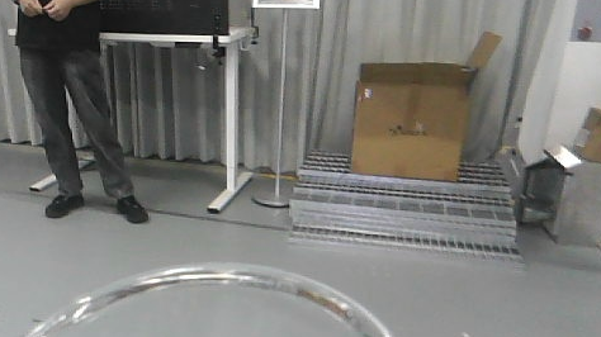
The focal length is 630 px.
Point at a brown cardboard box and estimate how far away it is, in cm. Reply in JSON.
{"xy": [411, 109], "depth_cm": 282.3}
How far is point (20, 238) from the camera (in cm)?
281.5
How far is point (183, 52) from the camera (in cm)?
359.9
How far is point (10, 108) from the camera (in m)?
4.20
